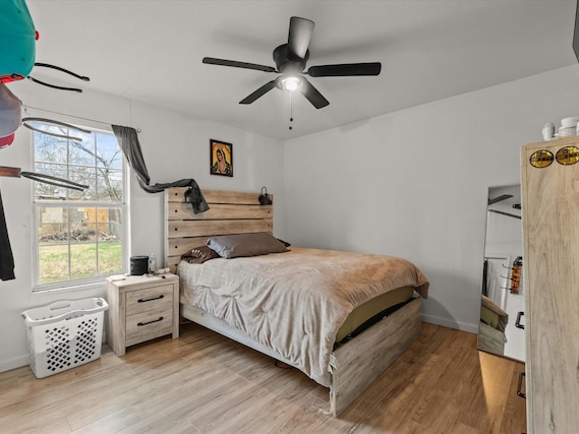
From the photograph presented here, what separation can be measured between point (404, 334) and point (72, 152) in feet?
11.8

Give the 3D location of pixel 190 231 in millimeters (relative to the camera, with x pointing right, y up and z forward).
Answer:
(-1184, -170, 3367)

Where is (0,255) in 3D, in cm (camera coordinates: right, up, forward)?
(-174, -23, 165)

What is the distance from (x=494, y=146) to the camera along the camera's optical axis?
117 inches

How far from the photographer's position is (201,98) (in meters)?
3.04

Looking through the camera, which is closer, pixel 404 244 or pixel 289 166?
pixel 404 244

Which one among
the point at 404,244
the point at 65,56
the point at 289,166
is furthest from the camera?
the point at 289,166

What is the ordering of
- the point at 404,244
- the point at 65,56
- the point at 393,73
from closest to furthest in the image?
the point at 65,56 < the point at 393,73 < the point at 404,244

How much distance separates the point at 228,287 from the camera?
8.22 feet

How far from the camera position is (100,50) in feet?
7.02

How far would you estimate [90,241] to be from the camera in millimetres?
2827

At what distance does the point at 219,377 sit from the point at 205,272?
95 centimetres

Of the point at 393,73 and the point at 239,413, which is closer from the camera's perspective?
the point at 239,413

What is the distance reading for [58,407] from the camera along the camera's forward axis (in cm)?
184

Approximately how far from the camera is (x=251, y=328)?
2257 mm

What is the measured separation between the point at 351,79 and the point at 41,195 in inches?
121

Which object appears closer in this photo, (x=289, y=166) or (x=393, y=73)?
(x=393, y=73)

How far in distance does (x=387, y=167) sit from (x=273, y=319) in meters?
2.51

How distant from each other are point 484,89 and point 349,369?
3022 mm

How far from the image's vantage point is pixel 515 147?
112 inches

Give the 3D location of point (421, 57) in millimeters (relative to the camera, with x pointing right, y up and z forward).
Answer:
(1086, 1317, 2385)

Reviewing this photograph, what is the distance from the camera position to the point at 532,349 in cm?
130

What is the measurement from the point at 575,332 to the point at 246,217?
11.0 feet
